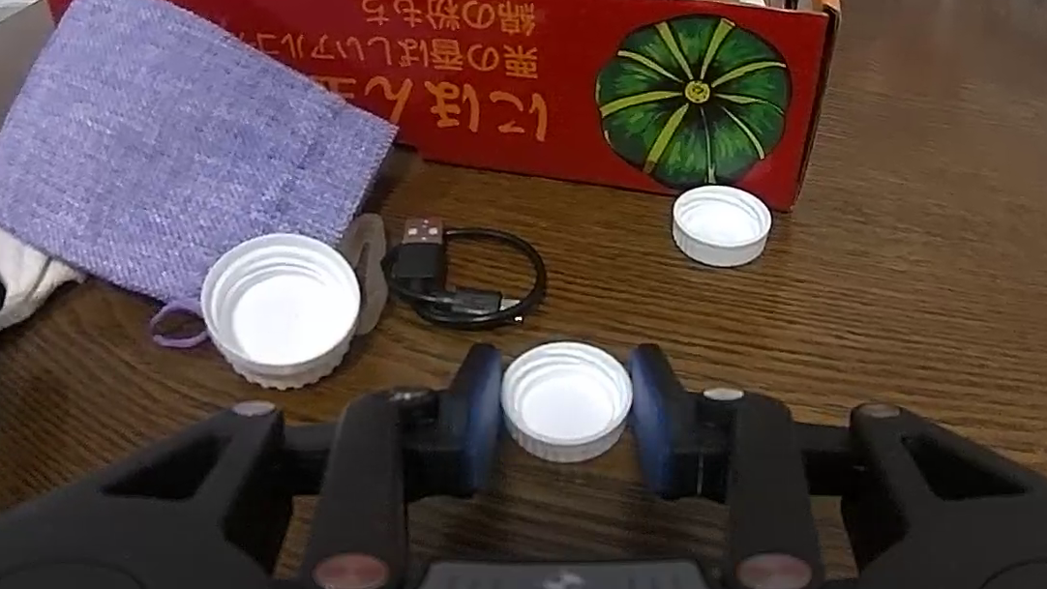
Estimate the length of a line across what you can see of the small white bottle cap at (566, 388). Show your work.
Physical span ≈ 2.6 cm
Edge pixels: (566, 341), (566, 463)
Span in pixels = 463 - 341 = 122 px
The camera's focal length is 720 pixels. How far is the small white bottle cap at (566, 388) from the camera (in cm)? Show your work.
Distance from the camera = focal length · physical span / span in pixels = 720 · 2.6 / 122 = 15.3 cm
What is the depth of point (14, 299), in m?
0.180
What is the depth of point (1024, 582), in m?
0.048
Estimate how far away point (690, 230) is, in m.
0.210
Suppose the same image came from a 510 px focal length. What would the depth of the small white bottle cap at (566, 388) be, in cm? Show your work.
Distance from the camera = focal length · physical span / span in pixels = 510 · 2.6 / 122 = 10.9 cm
